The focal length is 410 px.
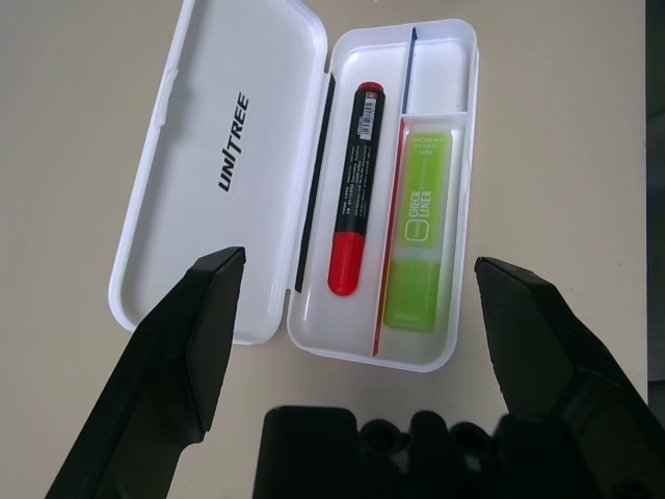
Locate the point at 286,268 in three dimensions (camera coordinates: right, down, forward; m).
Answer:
(-0.025, 0.009, 0.229)

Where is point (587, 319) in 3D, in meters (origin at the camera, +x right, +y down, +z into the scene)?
(0.116, 0.031, 0.184)

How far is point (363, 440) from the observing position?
61 millimetres

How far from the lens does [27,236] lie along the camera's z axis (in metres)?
0.322

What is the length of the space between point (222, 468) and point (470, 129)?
0.229m

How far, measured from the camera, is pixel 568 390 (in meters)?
0.076

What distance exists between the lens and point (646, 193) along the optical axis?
19.3cm

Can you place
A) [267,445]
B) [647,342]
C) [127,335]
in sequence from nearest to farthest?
[267,445] → [647,342] → [127,335]

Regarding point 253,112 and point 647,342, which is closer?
point 647,342

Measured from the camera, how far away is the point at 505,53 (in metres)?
0.232

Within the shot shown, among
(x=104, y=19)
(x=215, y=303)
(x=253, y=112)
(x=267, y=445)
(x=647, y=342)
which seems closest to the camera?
(x=267, y=445)

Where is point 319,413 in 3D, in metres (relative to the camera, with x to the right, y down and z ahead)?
(-0.002, 0.026, 0.065)

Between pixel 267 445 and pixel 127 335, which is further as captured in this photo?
pixel 127 335

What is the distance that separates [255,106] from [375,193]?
0.267ft

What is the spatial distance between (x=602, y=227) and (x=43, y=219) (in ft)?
1.244

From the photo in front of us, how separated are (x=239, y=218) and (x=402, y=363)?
0.360ft

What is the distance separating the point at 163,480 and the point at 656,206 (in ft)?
0.745

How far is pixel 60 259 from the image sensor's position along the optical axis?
30.4cm

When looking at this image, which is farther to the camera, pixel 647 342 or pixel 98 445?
pixel 647 342

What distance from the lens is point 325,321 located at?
0.729ft

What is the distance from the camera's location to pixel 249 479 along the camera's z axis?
0.711 feet

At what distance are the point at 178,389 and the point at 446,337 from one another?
0.149 m

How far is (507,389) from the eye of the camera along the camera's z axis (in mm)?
99
